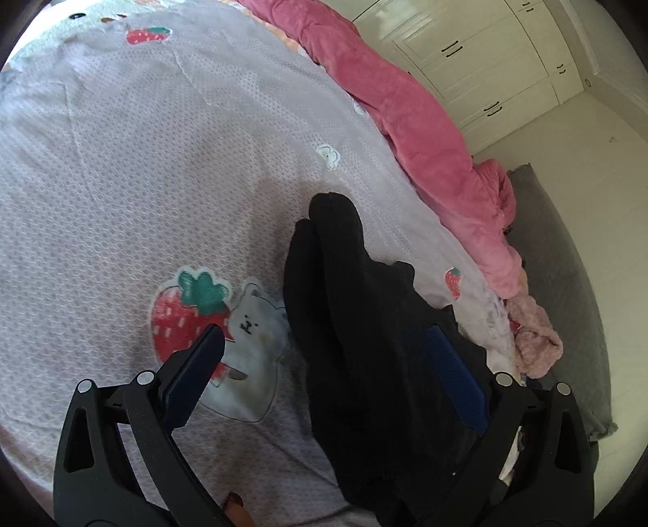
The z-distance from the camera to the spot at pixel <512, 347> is 0.779 m.
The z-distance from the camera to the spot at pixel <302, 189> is 0.220 m.
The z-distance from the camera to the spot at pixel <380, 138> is 0.405 m.
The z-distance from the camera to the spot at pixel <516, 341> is 0.852 m.
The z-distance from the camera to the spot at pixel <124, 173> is 0.112 m.
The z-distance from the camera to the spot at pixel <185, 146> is 0.147 m.
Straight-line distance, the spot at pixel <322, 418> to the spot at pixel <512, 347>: 1.064 m.
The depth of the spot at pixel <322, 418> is 0.126 m.
